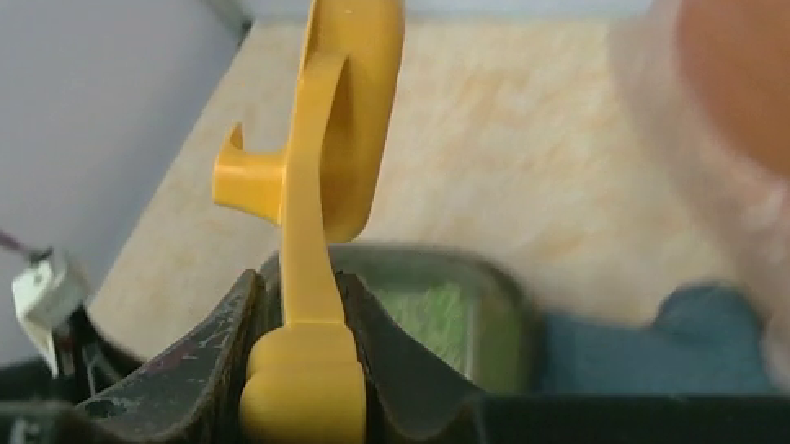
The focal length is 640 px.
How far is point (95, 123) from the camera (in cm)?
89.2
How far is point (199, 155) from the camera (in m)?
0.889
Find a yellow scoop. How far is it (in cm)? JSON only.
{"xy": [302, 404], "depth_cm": 7.7}
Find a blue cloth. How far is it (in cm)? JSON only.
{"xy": [699, 350], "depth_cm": 39.8}
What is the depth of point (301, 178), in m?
0.149
